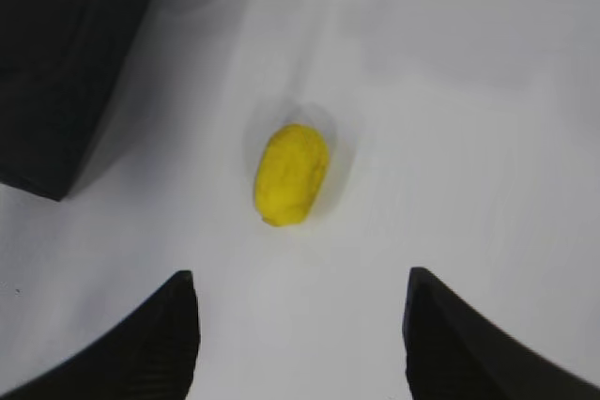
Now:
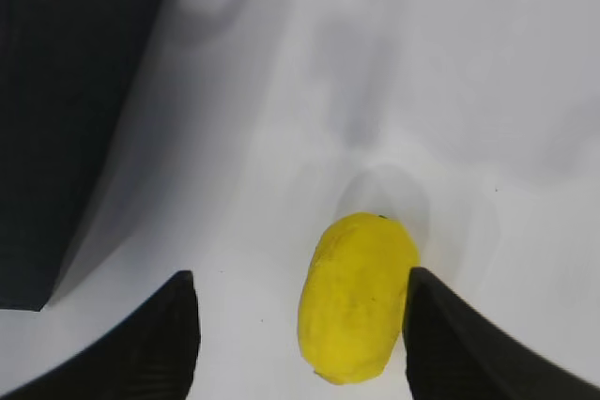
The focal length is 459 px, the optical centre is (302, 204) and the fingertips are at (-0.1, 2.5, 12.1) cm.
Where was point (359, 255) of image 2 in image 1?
[291, 143]
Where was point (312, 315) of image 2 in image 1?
[262, 179]
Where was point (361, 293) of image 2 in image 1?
[292, 164]
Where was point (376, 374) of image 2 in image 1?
[301, 217]
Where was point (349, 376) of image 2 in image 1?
[283, 217]
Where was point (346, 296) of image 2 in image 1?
[282, 166]
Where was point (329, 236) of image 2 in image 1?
[274, 134]
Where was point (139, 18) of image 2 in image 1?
out of view
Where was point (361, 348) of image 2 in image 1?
[291, 197]
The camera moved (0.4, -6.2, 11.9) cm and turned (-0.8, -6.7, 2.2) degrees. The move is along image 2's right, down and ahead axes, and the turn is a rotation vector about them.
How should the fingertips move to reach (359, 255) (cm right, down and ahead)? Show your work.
Same point in image 1: (291, 143)
Lens distortion: small
With the camera's turn undone = (291, 143) rotated by (0.8, 6.7, -2.2) degrees = (342, 136)
Disparity in y = 136 - 255 = -119 px
Pixels from centre = 136 - 204 = -68 px
Depth = (focal length · move down - pixels from centre · move ahead) / disparity = (459 · (-6.2) - (-68) · 11.9) / (-119) = (-2845.8 - (-809.2)) / (-119) = -2036.6 / (-119) = 17.1 cm
Right of the camera = (x - centre x) · depth / focal length = (359 - 302) · 17.1 / 459 = 2.1 cm
Down from the camera = (y - centre y) · depth / focal length = (255 - 204) · 17.1 / 459 = 1.9 cm
Offset = (right, down, depth) - fingertips = (2.1, 1.9, 17.1) - (-0.1, 2.5, 12.1) = (2.2, -0.6, 5.0) cm
Between the fingers? no
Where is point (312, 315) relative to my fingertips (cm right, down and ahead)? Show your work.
Same point in image 1: (262, 179)
Lens distortion: small
With the camera's turn undone = (262, 179) rotated by (0.8, 6.7, -2.2) degrees = (315, 173)
Disparity in y = 173 - 315 = -142 px
Pixels from centre = 173 - 204 = -31 px
Depth = (focal length · move down - pixels from centre · move ahead) / disparity = (459 · (-6.2) - (-31) · 11.9) / (-142) = (-2845.8 - (-368.9)) / (-142) = -2476.9 / (-142) = 17.4 cm
Right of the camera = (x - centre x) · depth / focal length = (312 - 302) · 17.4 / 459 = 0.4 cm
Down from the camera = (y - centre y) · depth / focal length = (315 - 204) · 17.4 / 459 = 4.2 cm
Offset = (right, down, depth) - fingertips = (0.4, 4.2, 17.4) - (-0.1, 2.5, 12.1) = (0.5, 1.7, 5.3) cm
Between the fingers? no
